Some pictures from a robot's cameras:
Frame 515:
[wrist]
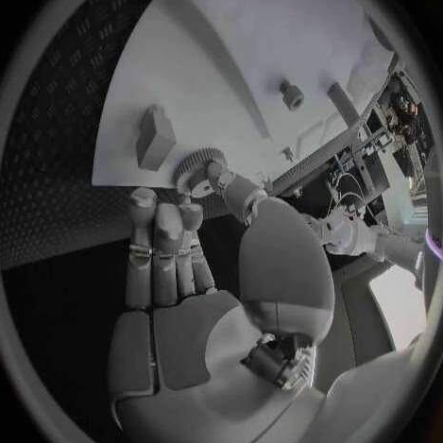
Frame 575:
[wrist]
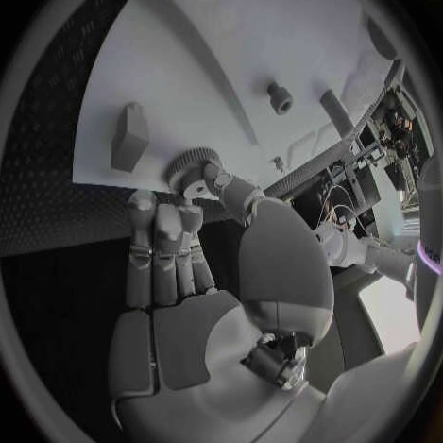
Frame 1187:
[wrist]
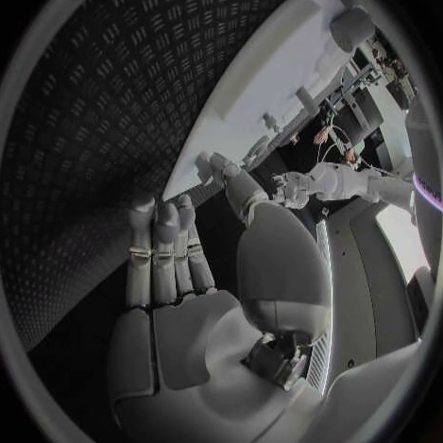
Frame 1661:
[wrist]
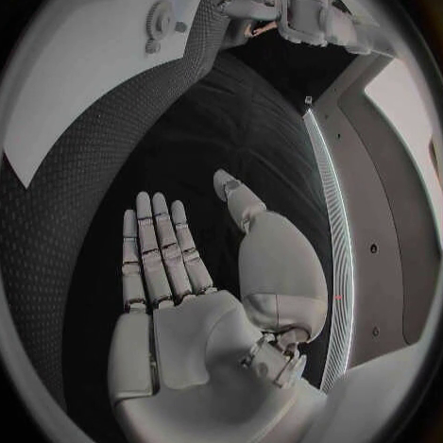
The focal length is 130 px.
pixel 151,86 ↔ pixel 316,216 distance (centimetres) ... 147.4
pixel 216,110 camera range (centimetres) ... 89.1
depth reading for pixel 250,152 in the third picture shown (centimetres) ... 27.8
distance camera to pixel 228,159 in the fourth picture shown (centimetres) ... 79.0
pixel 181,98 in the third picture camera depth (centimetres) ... 5.9
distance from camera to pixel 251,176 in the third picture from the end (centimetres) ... 22.5
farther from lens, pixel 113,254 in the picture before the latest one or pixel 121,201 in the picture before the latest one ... pixel 113,254 in the picture before the latest one
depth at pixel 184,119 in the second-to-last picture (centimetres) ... 7.6
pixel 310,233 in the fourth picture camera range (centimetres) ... 97.7
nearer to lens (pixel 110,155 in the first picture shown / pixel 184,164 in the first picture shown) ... pixel 110,155 in the first picture shown
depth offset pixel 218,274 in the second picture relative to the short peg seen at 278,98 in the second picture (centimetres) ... 79.9
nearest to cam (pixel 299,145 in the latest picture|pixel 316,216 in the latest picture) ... pixel 316,216 in the latest picture
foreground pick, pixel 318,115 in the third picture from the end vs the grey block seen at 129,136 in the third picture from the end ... grey block seen at 129,136 in the third picture from the end
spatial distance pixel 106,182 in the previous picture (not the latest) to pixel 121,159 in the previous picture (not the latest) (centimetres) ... 1.6
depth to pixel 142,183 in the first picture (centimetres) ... 10.8
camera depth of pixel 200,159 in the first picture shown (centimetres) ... 10.9
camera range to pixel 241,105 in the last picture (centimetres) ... 105.8
